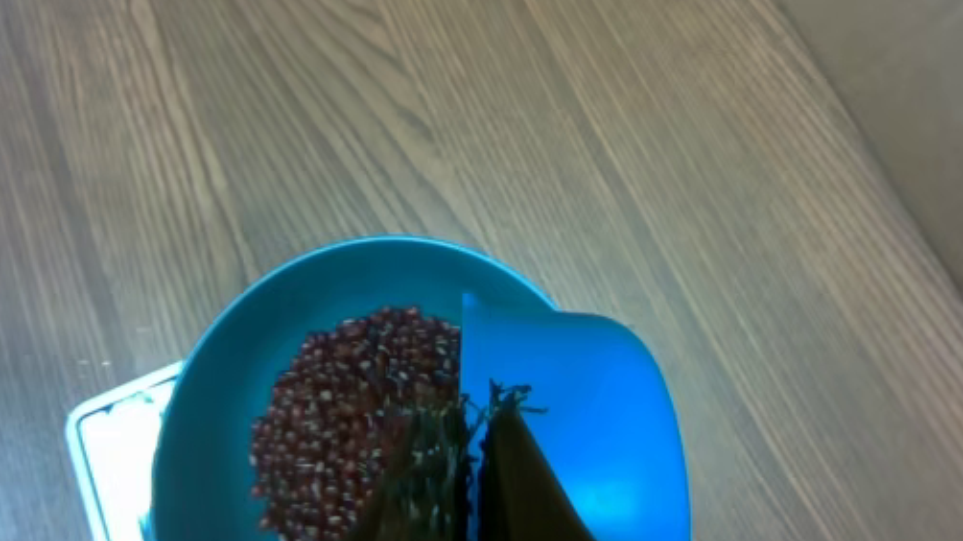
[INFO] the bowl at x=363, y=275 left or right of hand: left
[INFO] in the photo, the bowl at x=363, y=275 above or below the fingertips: above
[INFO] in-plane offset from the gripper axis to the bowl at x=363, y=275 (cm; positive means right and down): -5.2, 6.4
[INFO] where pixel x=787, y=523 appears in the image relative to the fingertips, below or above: below
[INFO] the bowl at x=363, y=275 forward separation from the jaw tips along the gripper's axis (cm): 15.5
